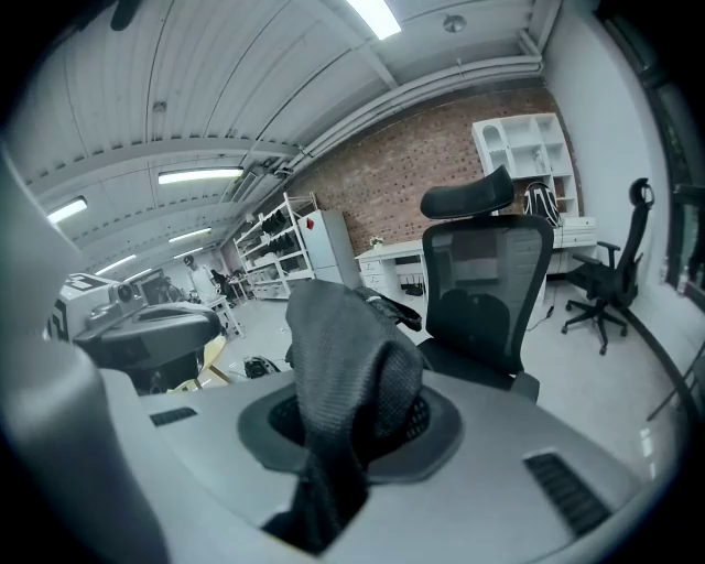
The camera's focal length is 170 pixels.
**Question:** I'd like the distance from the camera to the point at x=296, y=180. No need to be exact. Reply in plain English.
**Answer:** It's roughly 283 cm from the lens.

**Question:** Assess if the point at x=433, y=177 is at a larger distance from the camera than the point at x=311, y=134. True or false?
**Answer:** false

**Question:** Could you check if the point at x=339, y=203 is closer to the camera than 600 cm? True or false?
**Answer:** true

